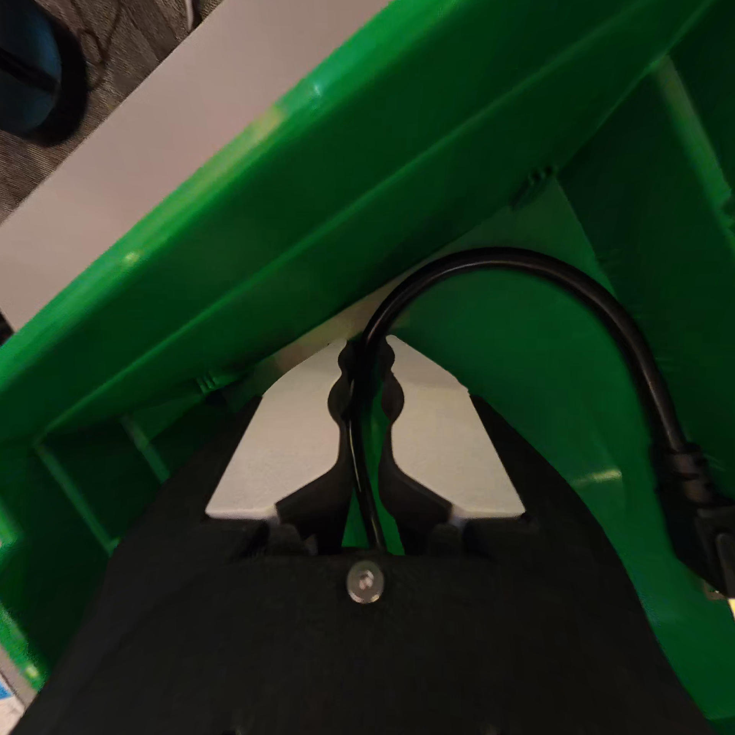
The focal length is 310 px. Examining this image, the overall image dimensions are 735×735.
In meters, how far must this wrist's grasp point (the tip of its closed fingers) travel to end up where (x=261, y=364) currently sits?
0.06

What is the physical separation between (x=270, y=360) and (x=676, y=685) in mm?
158

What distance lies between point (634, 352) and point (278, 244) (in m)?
0.14

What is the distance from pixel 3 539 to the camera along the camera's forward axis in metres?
0.08

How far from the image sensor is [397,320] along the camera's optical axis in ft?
0.48

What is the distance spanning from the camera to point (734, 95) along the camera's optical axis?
2.52 inches

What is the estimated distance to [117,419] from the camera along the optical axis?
0.12 m

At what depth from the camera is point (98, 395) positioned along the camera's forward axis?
0.300 ft

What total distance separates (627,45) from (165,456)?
0.589 feet

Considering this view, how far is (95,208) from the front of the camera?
0.16 m

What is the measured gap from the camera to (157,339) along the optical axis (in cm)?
7.9

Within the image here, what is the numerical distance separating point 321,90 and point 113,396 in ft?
0.34

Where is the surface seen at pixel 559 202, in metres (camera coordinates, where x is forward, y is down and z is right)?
(0.124, -0.066, 0.077)

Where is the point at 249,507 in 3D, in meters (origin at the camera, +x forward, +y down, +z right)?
(0.063, 0.029, -0.024)

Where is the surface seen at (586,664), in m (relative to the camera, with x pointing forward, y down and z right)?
(0.041, 0.039, 0.029)

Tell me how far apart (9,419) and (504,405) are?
167mm

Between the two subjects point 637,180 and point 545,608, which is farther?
point 637,180

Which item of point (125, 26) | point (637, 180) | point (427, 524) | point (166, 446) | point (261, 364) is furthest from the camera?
point (125, 26)

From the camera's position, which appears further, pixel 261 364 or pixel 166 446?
pixel 261 364

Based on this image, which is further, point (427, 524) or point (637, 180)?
point (637, 180)

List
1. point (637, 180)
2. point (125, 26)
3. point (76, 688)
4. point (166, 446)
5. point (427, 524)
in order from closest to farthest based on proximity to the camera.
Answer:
point (76, 688) → point (427, 524) → point (637, 180) → point (166, 446) → point (125, 26)

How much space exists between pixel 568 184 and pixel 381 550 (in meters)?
0.18

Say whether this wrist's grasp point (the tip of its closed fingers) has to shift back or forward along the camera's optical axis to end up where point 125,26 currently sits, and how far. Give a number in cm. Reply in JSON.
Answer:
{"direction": "forward", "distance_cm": 76.7}

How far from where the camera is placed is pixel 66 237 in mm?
169

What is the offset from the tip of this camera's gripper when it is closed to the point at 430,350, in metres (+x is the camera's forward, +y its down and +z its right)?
(0.003, 0.003, 0.029)

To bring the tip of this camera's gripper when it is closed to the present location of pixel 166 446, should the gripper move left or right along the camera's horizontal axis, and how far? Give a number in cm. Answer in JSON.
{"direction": "left", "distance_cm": 8.4}

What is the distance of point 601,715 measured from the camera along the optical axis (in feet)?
0.12
